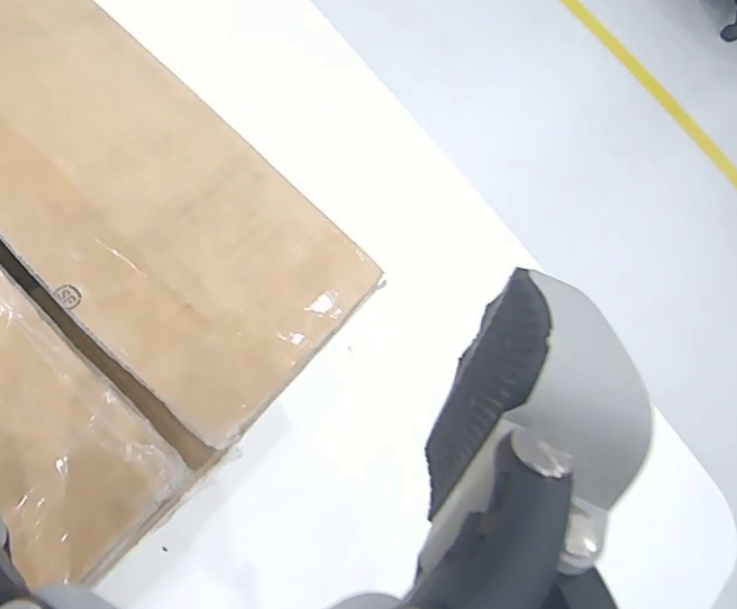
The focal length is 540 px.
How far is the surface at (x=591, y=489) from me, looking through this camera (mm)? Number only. 91
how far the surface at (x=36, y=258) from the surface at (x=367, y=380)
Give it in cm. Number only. 27.6
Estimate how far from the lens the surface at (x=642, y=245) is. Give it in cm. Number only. 169.9
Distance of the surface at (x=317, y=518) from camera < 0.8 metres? yes
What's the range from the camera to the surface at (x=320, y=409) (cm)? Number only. 39.0
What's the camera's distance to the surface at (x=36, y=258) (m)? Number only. 0.179
